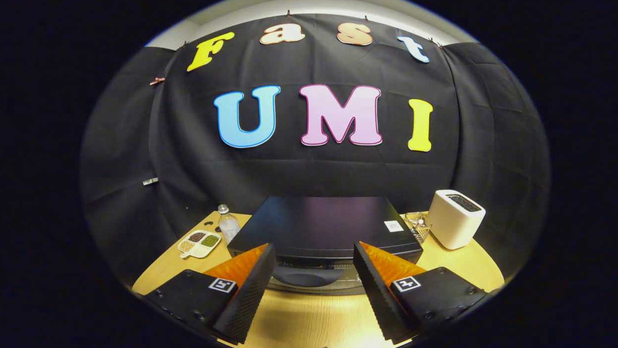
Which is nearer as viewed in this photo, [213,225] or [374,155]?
[213,225]

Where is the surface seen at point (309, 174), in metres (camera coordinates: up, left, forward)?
(0.000, 0.000, 0.728)

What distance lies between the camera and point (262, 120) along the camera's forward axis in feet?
2.195

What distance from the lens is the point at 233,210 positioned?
0.748 metres

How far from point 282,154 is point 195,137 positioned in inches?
18.09

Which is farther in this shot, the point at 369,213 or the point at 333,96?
the point at 333,96

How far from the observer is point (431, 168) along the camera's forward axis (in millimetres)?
708

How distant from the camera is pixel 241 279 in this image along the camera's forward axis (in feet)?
0.244

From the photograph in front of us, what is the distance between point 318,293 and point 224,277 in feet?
0.993

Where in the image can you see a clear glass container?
[417, 225]

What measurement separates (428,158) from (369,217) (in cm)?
68.0

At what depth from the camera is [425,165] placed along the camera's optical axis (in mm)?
703

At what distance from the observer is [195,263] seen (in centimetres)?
34.6

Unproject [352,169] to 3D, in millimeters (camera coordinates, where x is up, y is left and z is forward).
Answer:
(24, -195, 718)

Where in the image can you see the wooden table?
(314,319)

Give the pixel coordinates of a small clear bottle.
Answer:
(228, 223)

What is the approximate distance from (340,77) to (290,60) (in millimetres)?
256

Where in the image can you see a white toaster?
[455,225]

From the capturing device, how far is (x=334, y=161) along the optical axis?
714 mm

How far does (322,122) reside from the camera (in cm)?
68.2

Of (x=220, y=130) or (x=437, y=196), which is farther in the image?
(x=220, y=130)

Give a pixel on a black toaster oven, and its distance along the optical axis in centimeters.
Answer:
(314, 225), 29.2 centimeters
